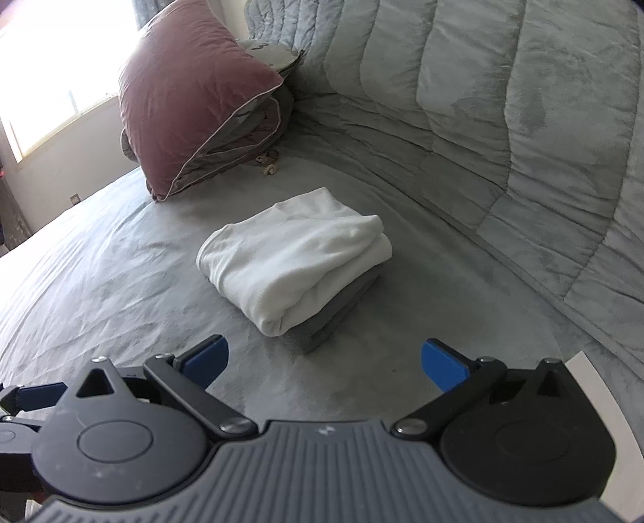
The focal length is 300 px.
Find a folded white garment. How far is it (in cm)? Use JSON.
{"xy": [298, 254], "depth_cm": 28.9}
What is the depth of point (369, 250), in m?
0.31
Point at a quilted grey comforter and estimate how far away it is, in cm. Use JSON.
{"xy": [503, 121], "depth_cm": 24.3}
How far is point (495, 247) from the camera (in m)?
0.30
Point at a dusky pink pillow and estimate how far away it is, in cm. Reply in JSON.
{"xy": [193, 93], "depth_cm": 47.7}
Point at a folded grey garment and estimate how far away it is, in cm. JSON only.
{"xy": [322, 334], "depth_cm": 30.2}
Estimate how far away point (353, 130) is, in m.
0.56
